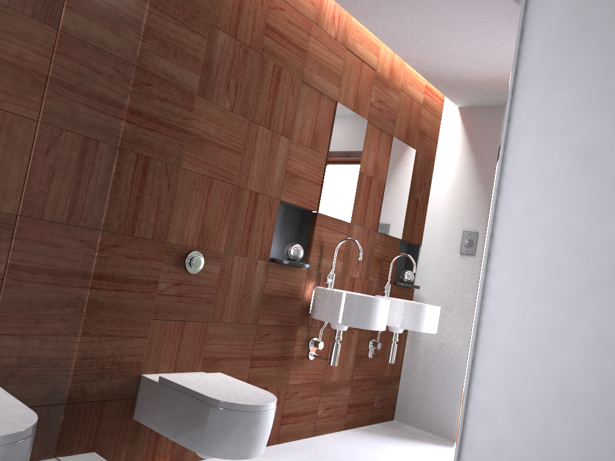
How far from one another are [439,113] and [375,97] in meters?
0.18

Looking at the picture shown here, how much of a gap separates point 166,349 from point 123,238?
470 millimetres

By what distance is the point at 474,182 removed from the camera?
1094mm

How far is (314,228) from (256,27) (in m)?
0.69

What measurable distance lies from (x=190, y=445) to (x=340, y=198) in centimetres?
81

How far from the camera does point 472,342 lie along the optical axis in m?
1.04

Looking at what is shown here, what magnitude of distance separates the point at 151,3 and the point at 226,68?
0.60m

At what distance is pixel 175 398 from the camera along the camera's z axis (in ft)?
5.10

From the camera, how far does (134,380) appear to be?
1.69m

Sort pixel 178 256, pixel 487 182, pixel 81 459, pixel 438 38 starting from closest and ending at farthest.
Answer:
pixel 487 182
pixel 438 38
pixel 178 256
pixel 81 459

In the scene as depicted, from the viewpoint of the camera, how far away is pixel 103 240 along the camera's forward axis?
1.94 m

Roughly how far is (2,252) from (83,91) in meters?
0.61

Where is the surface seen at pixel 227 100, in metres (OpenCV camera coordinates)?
(-0.25, -0.40, 1.64)

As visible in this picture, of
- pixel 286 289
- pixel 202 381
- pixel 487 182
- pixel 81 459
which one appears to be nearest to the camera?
pixel 487 182

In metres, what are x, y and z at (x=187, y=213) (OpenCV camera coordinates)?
(-0.37, -0.05, 1.67)

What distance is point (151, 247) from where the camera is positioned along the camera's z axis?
5.76 feet

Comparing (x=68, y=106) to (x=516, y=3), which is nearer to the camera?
(x=516, y=3)

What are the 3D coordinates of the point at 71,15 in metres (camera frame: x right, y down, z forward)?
(-0.80, -0.73, 1.81)

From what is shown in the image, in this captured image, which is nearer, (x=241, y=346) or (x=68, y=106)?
(x=241, y=346)

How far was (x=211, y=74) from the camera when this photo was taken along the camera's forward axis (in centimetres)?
171

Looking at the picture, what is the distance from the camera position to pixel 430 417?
107 cm

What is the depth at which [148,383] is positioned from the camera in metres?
1.64

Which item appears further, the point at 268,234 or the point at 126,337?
the point at 126,337
